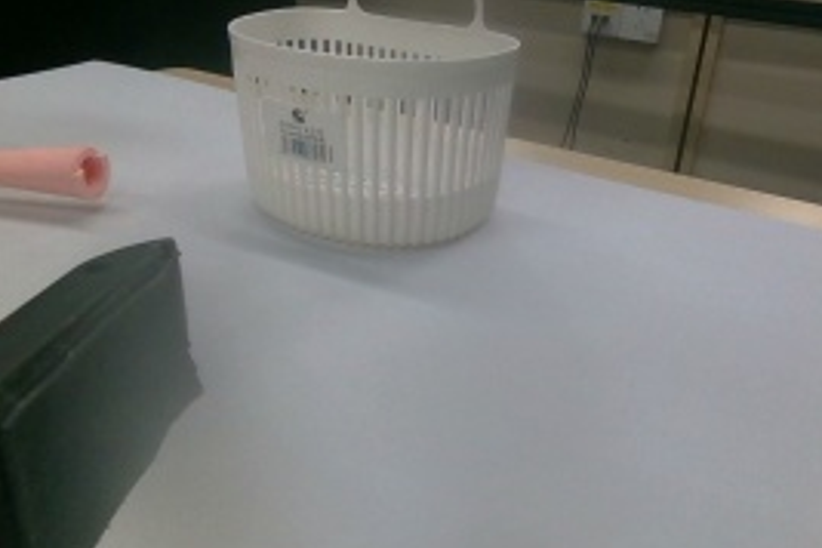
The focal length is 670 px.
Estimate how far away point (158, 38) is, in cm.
133.9
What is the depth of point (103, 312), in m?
0.068
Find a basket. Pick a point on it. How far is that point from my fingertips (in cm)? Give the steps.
Where the fingertips would meet: pixel (504, 253), depth ~ 11.2 cm
Basket: pixel (370, 124), depth ~ 31.5 cm
Forward = object depth - fingertip depth = 31.5 - 11.2 = 20.3 cm
Right of the fingertips ~ -4.7 cm
Down from the fingertips ~ -4.9 cm
Distance = sqrt(forward**2 + right**2 + down**2) = sqrt(20.3**2 + (-4.7)**2 + (-4.9)**2) = 21.4 cm
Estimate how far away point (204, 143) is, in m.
0.482
